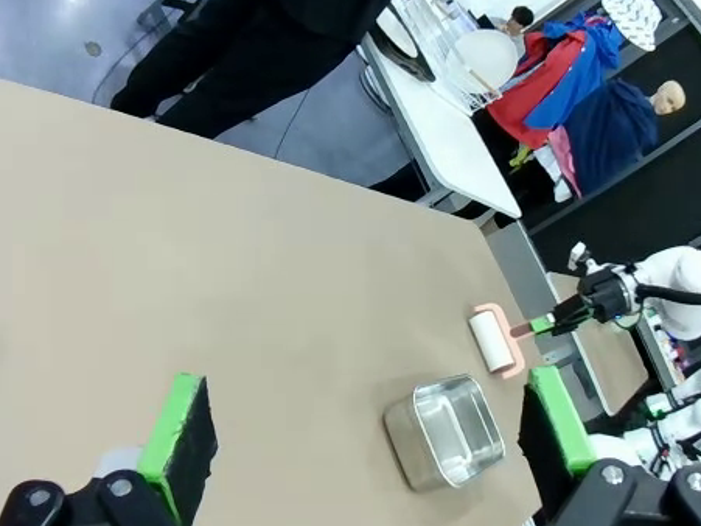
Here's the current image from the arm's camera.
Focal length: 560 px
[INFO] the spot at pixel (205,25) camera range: 1.308 metres.
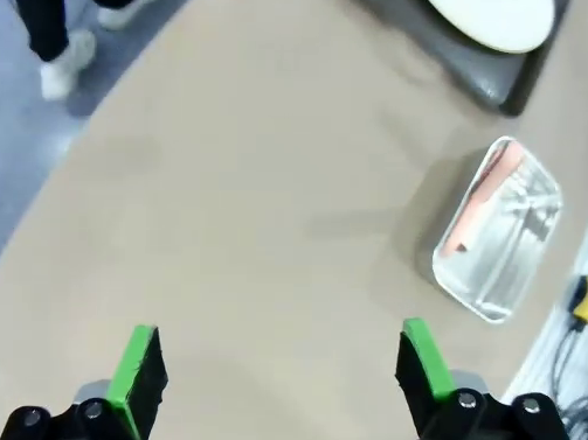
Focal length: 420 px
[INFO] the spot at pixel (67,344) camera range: 0.377 metres.
